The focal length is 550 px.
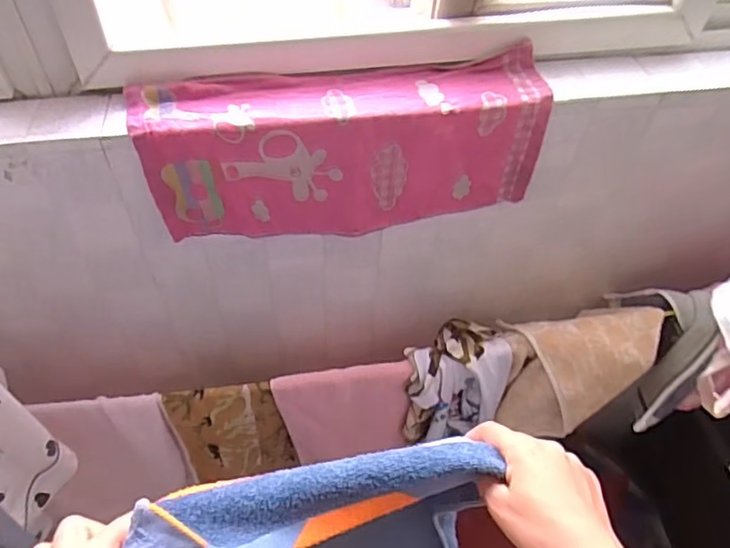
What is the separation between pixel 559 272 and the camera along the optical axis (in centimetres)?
82.6

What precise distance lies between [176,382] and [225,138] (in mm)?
493

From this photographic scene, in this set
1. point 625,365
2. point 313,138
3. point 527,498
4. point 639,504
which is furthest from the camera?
point 639,504

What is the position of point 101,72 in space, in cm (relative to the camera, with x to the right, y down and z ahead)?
(-27.1, -20.7, 55.4)

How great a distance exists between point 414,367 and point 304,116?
0.369 meters

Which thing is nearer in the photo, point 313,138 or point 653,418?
point 313,138

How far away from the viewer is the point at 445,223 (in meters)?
0.705

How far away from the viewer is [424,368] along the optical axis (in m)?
0.752

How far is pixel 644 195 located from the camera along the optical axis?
28.58 inches

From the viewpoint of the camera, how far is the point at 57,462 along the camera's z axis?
67.0 centimetres

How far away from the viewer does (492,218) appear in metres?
0.707

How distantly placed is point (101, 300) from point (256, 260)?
0.224 m

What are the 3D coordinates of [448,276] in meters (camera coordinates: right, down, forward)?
(0.117, 0.004, 0.795)

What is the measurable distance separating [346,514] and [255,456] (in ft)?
1.762

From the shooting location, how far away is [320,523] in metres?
0.393

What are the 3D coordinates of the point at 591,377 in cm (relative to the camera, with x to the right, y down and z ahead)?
(29.9, 13.7, 75.1)

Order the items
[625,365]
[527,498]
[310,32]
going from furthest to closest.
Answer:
[625,365]
[310,32]
[527,498]

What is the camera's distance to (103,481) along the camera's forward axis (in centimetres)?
84.9

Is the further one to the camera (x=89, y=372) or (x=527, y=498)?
(x=89, y=372)

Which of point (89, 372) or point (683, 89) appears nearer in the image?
point (683, 89)

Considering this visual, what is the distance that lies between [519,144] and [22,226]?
56.4 centimetres

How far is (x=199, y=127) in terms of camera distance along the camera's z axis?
0.544 metres

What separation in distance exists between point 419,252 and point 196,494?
451 mm
